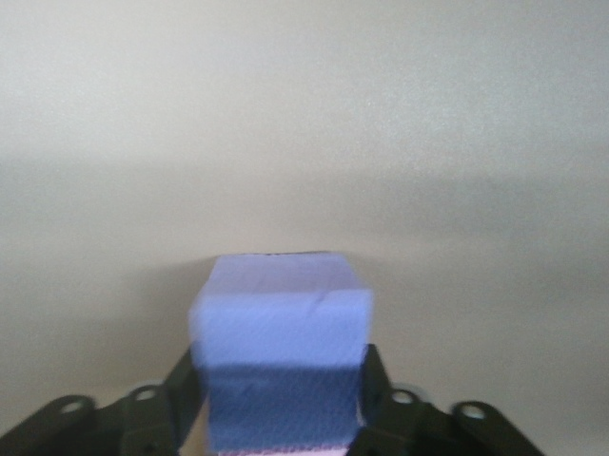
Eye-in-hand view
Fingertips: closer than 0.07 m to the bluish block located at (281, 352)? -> yes
